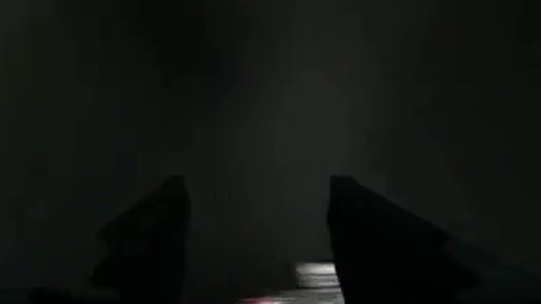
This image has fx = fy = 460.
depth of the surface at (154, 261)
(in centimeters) 7.2
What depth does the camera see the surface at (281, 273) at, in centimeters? 18.1
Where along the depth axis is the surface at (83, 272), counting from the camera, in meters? 0.062
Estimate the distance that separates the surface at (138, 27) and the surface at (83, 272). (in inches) 6.9
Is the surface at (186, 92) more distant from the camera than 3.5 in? yes
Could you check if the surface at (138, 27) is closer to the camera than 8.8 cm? no
